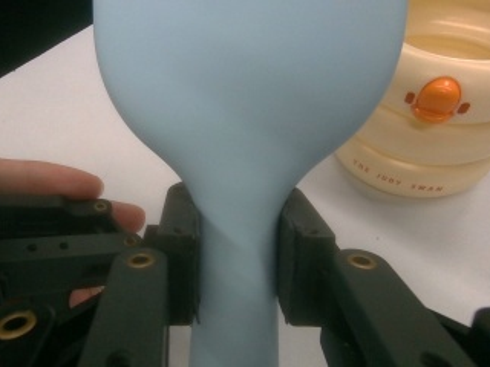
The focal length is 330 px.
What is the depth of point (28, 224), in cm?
10.8
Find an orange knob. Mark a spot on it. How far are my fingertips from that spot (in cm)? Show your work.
Where the fingertips would meet: pixel (226, 209), depth ≈ 11.2 cm
Orange knob: pixel (440, 95), depth ≈ 15.1 cm
Forward = object depth - fingertip depth = 15.1 - 11.2 = 3.9 cm
Right of the fingertips ≈ 10.2 cm
Down from the fingertips ≈ -4.9 cm
Distance = sqrt(forward^2 + right^2 + down^2) = sqrt(3.9^2 + 10.2^2 + (-4.9)^2) = 12.0 cm
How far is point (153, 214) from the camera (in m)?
0.236
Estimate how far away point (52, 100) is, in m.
0.341
